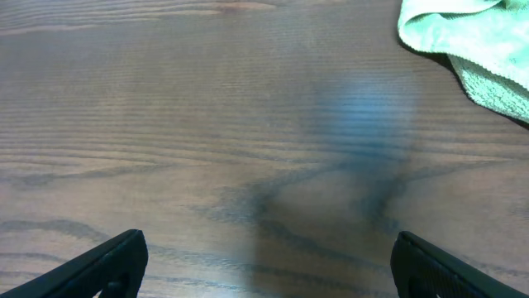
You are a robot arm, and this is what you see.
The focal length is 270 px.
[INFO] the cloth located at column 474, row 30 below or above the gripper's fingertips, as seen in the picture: above
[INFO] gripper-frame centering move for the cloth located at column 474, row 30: right: 18.4 cm, up: 6.3 cm
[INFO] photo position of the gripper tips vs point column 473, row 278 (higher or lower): higher
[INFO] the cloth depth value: 23.4 cm
